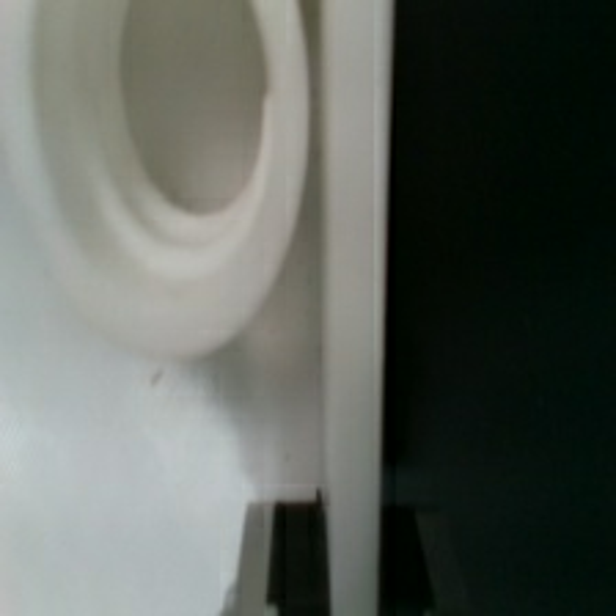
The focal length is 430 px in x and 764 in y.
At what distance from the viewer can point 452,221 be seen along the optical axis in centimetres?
10.7

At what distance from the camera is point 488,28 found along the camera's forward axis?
0.099 metres

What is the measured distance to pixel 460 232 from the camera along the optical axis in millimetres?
107

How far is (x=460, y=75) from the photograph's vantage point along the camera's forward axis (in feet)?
0.331

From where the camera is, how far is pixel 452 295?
0.110 meters

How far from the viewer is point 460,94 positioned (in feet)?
0.333

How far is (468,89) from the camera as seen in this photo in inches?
3.99

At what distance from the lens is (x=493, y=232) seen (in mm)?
108

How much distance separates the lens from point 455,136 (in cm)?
10.3
